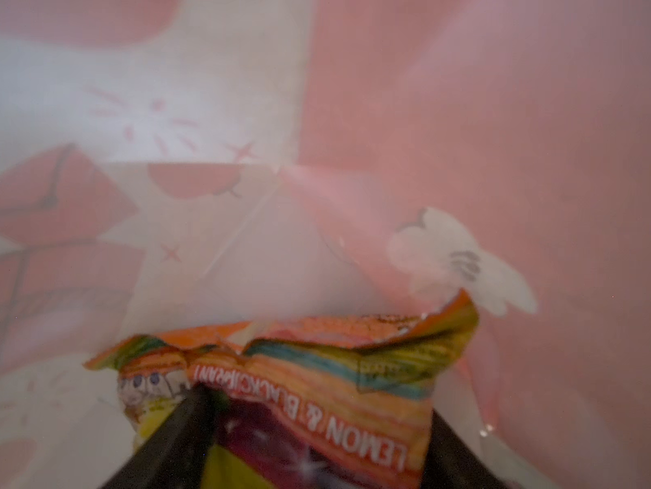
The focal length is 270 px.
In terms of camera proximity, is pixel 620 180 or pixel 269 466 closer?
pixel 269 466

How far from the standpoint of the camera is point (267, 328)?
0.278 ft

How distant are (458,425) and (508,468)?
0.069ft

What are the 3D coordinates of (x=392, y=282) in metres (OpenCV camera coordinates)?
(0.026, 0.014, 0.110)

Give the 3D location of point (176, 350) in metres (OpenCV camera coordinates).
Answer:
(-0.051, 0.034, 0.090)

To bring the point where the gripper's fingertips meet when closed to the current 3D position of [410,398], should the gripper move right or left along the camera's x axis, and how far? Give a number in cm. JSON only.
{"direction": "right", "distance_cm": 2.9}

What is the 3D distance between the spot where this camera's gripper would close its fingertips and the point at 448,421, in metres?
0.056

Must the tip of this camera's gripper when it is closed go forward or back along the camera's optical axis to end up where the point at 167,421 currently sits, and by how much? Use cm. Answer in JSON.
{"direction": "back", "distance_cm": 2.3}

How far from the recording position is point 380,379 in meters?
0.069

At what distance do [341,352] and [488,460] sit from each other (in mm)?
79

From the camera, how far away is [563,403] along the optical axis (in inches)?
4.11

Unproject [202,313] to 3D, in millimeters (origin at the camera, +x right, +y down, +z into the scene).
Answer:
(-53, 28, 114)

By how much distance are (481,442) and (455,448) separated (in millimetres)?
50

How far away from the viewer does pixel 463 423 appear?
10.5 centimetres

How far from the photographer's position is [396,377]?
6.9 cm

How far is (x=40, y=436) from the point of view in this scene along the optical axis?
0.383ft

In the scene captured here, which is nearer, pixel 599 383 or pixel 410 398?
pixel 410 398

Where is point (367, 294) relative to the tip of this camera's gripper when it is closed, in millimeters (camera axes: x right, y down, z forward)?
(25, -31, 16)

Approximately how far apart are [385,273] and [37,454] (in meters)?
0.176

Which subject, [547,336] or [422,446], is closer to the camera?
[422,446]

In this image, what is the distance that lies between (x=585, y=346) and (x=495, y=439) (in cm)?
4.4

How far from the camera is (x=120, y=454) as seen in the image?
11.4cm

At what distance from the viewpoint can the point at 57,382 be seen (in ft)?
0.385

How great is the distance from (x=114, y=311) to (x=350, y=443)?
0.115 meters

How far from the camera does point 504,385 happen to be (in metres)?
0.106
